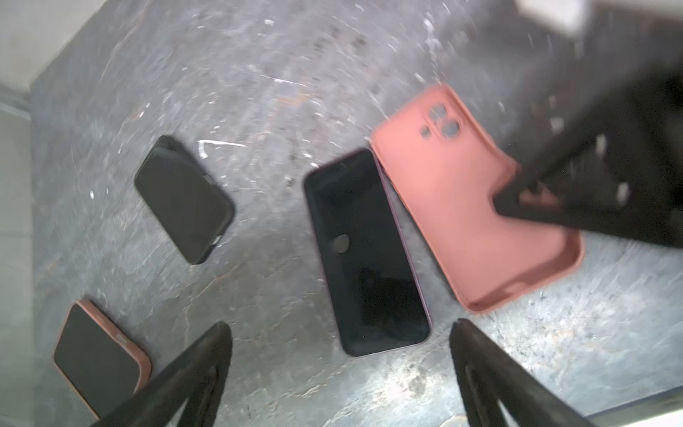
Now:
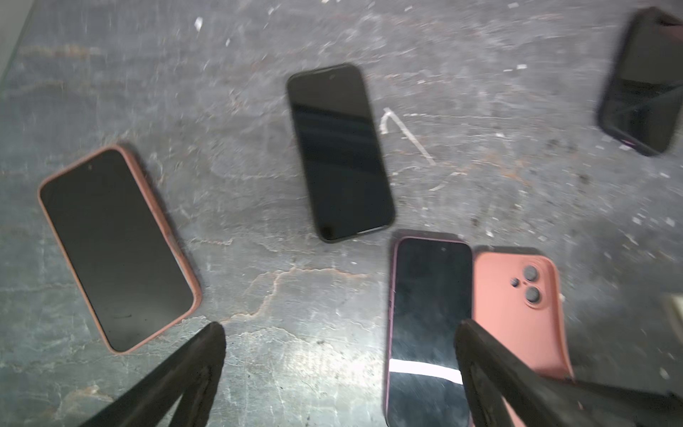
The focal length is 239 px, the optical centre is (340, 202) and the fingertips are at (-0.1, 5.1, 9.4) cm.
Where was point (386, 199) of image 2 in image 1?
[220, 199]
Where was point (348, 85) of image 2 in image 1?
[166, 151]
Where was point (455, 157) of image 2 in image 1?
[257, 126]
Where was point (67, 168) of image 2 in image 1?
[59, 335]
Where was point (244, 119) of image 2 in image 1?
[130, 227]
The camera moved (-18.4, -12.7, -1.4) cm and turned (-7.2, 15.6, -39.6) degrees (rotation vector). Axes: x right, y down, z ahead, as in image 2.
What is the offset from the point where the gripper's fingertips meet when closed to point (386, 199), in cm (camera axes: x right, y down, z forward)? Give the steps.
In image 1: (220, 199)
Lens distortion: small
Without the rotation = (220, 199) rotated by (7.2, -15.6, 39.6) degrees = (173, 49)
Shift in x = 173 - 386 = -213 px
Pixels from centre = 173 - 340 = -167 px
Depth = (focal length * move right - pixels from centre * move ahead) / shift = (239 * (-18.4) - (-167) * (-1.4)) / (-213) = (-4397.6 - 233.8) / (-213) = -4631.4 / (-213) = 21.7 cm
Right of the camera = (x - centre x) * depth / focal length = (386 - 340) * 21.7 / 239 = 4.2 cm
Down from the camera = (y - centre y) * depth / focal length = (199 - 202) * 21.7 / 239 = -0.3 cm
From the fingertips = (right, down, depth) - fingertips = (4.2, -0.3, 21.7) - (-0.1, 5.1, 9.4) = (4.3, -5.4, 12.3) cm
Would the fingertips close on that exact spot? no
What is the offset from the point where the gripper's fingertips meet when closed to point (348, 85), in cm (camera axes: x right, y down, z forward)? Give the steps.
In image 1: (166, 151)
Lens distortion: small
Without the rotation = (166, 151) rotated by (7.2, -15.6, 39.6) degrees = (145, -60)
Shift in x = 145 - 348 = -203 px
Pixels from centre = 145 - 340 = -195 px
Depth = (focal length * move right - pixels from centre * move ahead) / shift = (239 * (-18.4) - (-195) * (-1.4)) / (-203) = (-4397.6 - 273) / (-203) = -4670.6 / (-203) = 23.0 cm
Right of the camera: about 0.7 cm
Down from the camera: about -10.5 cm
From the fingertips = (right, down, depth) - fingertips = (0.7, -10.5, 23.0) - (-0.1, 5.1, 9.4) = (0.8, -15.6, 13.6) cm
Would the fingertips close on that exact spot? no
